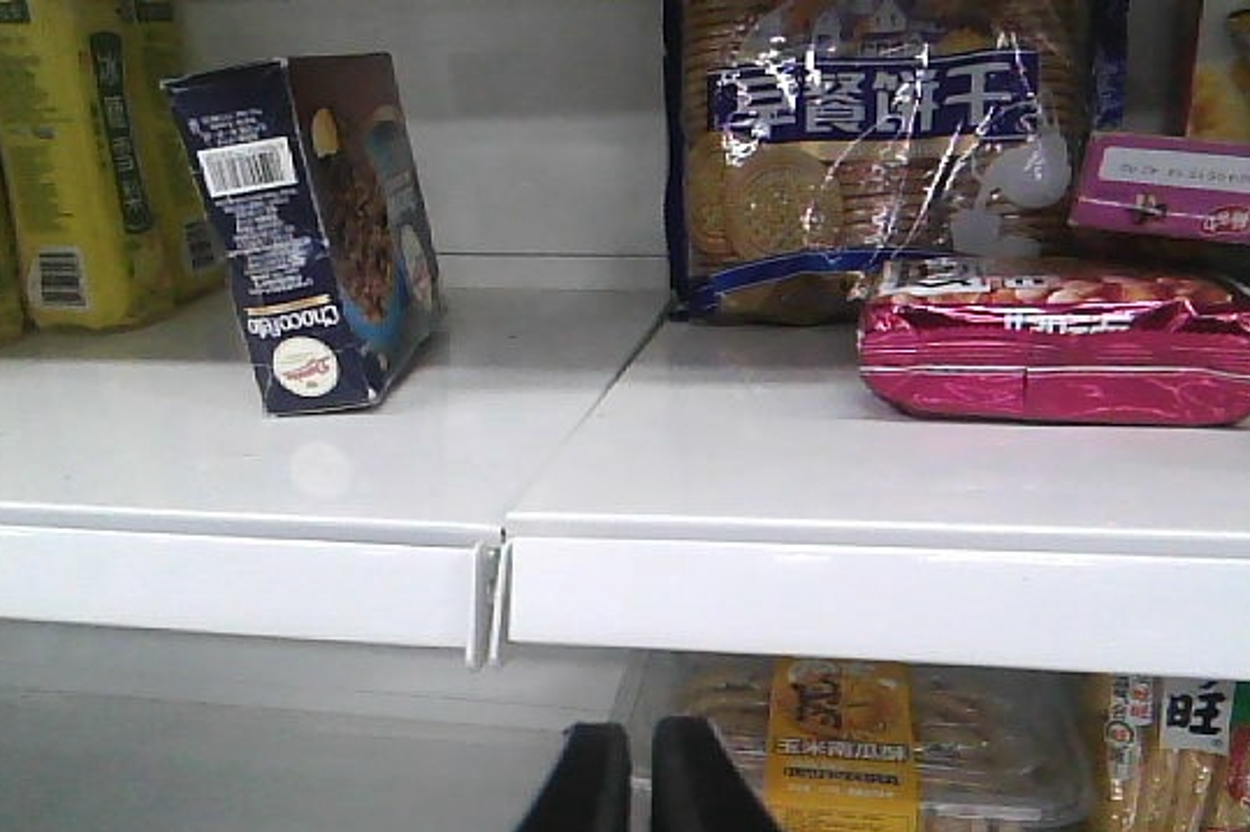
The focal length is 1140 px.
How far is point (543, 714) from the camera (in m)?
0.759
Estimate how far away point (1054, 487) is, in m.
0.311
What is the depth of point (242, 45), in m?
0.621
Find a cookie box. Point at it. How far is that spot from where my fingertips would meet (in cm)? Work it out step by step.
Where the fingertips would meet: pixel (631, 806), depth ≈ 12.0 cm
Cookie box: pixel (295, 140), depth ≈ 38.8 cm
Forward = object depth - fingertip depth = 38.8 - 12.0 = 26.8 cm
Right of the fingertips ≈ -11.3 cm
Down from the fingertips ≈ -15.9 cm
Straight-line distance = sqrt(forward^2 + right^2 + down^2) = sqrt(26.8^2 + (-11.3)^2 + (-15.9)^2) = 33.1 cm
